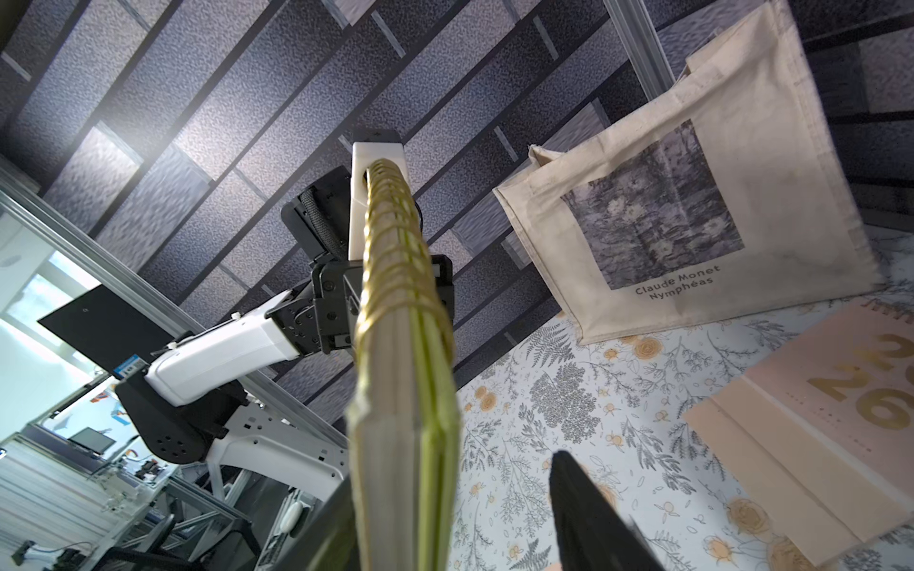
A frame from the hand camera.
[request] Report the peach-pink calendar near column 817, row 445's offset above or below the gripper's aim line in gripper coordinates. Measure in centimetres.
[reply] In the end effector's frame, the vertical correction needed to align with the peach-pink calendar near column 817, row 445 is 16.3 cm down.
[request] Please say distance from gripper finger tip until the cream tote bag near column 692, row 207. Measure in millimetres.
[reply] The Euclidean distance from the gripper fingertips to the cream tote bag near column 692, row 207 is 436 mm.
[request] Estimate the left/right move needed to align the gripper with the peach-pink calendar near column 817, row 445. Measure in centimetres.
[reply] Compared with the fingertips, the peach-pink calendar near column 817, row 445 sits off to the side by 32.4 cm to the right.
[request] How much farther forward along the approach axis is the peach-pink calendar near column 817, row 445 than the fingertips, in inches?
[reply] The approach-axis offset between the TCP and the peach-pink calendar near column 817, row 445 is 5.6 in.
